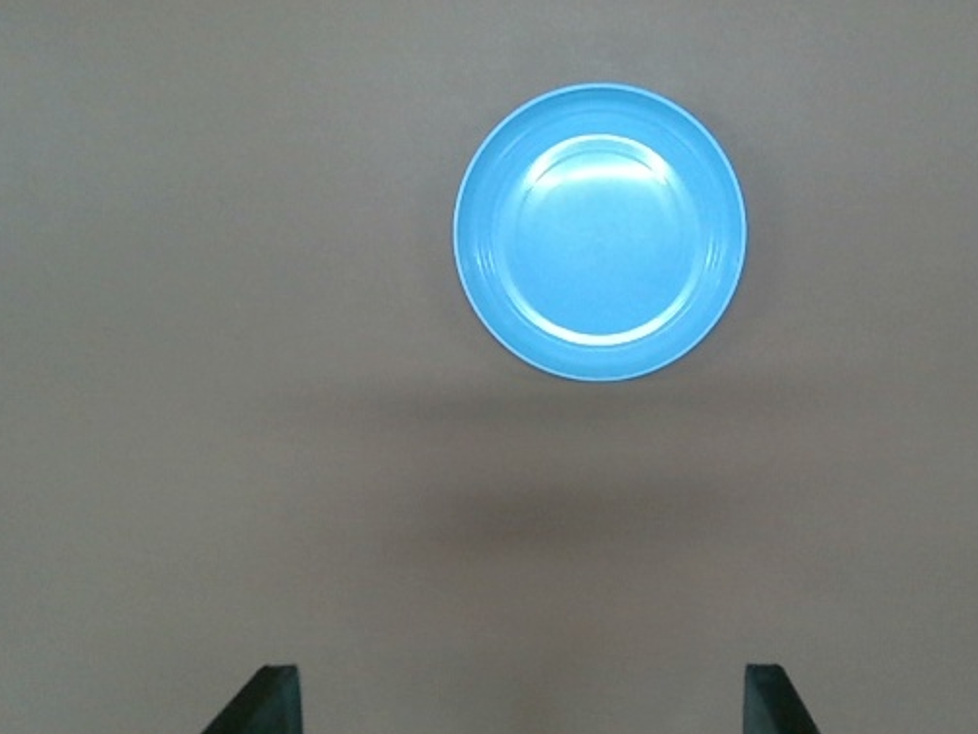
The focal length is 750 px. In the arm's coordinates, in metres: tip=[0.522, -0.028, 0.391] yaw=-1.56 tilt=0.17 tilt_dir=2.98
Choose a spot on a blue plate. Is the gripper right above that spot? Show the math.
Blue plate: at (598, 212)
Where the gripper would land: (572, 347)
Error right in the image ≈ 0.019 m
Error up in the image ≈ 0.094 m
Image right, in the arm's axes = (cos(yaw), sin(yaw)) = (cos(-1.56), sin(-1.56)) = (0.011, -1.000)
Image up, in the arm's axes = (-sin(yaw), cos(yaw)) = (1.000, 0.011)
Move = error right × image right + error up × image up = 0.019 × (0.011, -1.000) + 0.094 × (1.000, 0.011) = (0.094, -0.018) m
New position = tip + move = (0.522, -0.028) + (0.094, -0.018) = (0.616, -0.046) m
Length of the move = √(0.094² + (-0.018)²) = 0.096 m
Lined up (within 0.02 m)? 0.096 ≥ 0.02, so no
